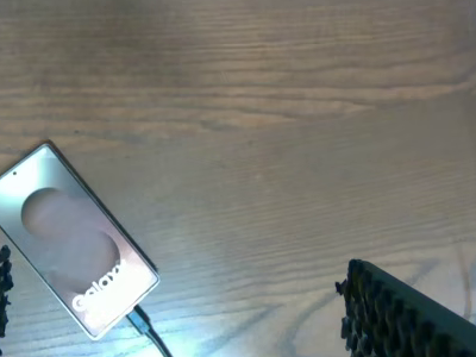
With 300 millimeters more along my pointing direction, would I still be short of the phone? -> No
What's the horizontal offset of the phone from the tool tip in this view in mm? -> 112 millimeters left
